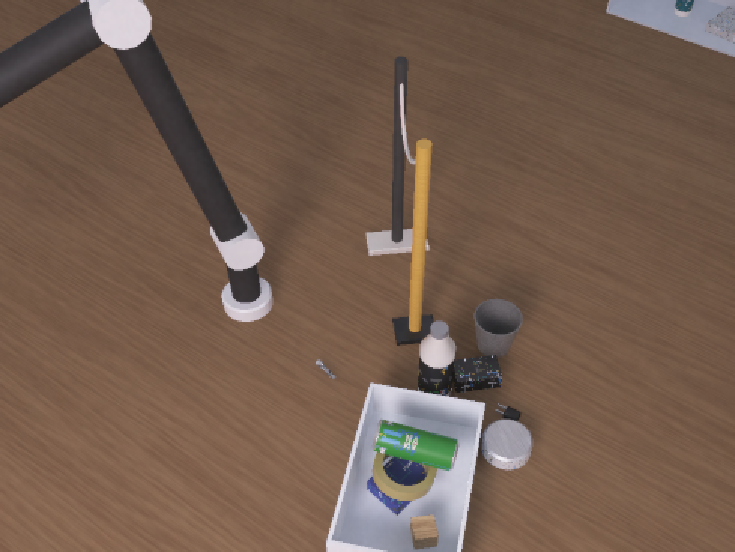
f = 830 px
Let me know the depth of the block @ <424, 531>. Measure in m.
1.28 metres
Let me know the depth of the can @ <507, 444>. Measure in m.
1.39 metres
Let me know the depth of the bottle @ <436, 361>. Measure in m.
1.40 metres
